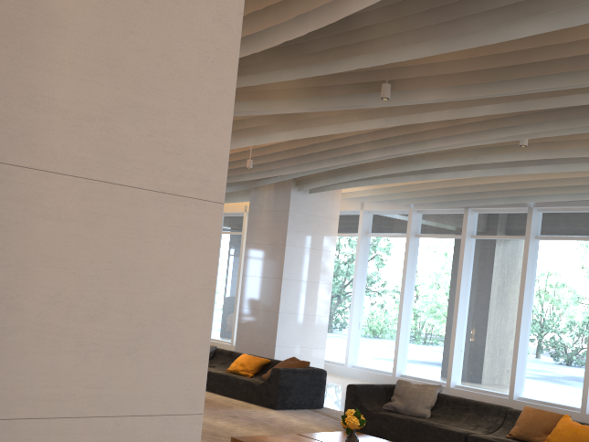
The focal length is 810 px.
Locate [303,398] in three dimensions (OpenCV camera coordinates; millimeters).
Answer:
(126, 2483, 11156)

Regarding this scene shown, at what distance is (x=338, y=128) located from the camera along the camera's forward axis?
30.9 feet

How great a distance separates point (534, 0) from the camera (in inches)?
212

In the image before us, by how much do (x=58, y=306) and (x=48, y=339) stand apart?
9cm

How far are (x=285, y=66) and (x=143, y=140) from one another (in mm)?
5180

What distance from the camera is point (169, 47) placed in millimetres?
2306

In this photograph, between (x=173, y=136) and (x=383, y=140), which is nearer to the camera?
(x=173, y=136)

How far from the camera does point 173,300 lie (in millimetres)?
2304

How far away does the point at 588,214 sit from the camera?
13194 mm

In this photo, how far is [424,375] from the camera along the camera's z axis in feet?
50.3

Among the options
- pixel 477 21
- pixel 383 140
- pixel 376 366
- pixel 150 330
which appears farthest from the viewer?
pixel 376 366

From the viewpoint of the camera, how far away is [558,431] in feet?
26.3

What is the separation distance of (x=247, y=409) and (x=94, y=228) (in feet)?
29.2

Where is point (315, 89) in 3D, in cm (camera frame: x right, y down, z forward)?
(21, -129, 817)

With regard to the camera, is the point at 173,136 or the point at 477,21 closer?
the point at 173,136

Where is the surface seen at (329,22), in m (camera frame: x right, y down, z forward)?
(0.24, -1.36, 5.73)

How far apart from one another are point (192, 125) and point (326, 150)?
9393 millimetres

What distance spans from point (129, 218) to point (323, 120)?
24.3ft

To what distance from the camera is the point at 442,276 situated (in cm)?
1536

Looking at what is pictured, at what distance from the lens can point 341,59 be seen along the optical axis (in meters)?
6.89

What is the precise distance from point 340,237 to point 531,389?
5.79 m

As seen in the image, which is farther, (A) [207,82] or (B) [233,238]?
(B) [233,238]

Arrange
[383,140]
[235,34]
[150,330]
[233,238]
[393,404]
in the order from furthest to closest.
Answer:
1. [233,238]
2. [383,140]
3. [393,404]
4. [235,34]
5. [150,330]
